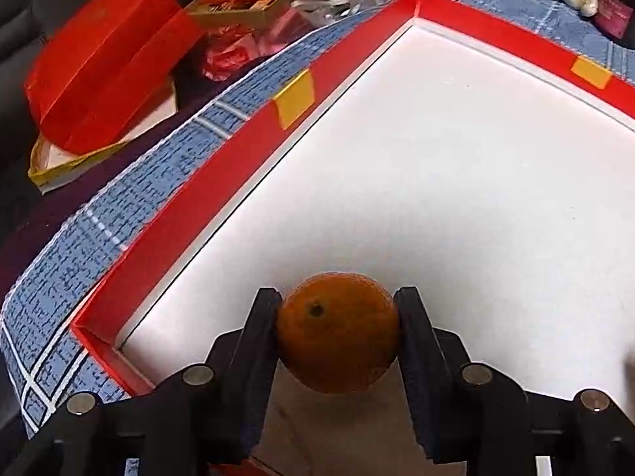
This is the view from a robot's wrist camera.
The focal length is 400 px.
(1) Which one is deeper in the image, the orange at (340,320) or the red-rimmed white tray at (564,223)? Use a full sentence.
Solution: Of the red-rimmed white tray at (564,223) and the orange at (340,320), the one with the larger depth is the red-rimmed white tray.
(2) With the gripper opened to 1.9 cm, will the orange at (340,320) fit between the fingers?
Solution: no
